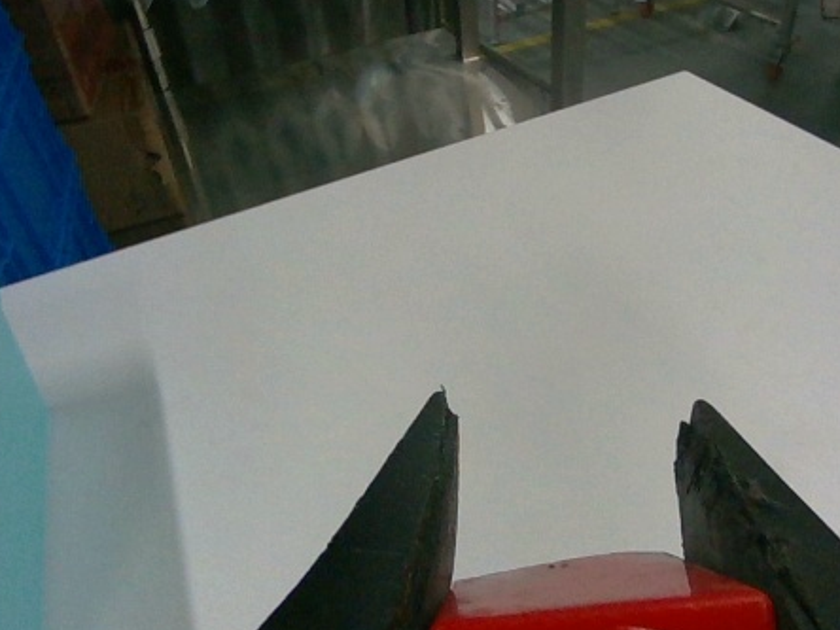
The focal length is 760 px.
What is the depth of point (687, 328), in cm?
53.4
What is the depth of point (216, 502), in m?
0.426
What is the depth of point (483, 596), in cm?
8.0
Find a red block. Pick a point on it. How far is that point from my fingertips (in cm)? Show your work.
Where the fingertips would meet: pixel (565, 420), depth: about 10.1 cm
Red block: pixel (627, 617), depth: about 6.9 cm
Ahead = object depth - fingertip depth = 6.9 - 10.1 = -3.2 cm
Right of the fingertips: about 0.3 cm
Down from the fingertips: about 1.1 cm
Straight-line distance = sqrt(ahead^2 + right^2 + down^2) = sqrt((-3.2)^2 + 0.3^2 + 1.1^2) = 3.4 cm
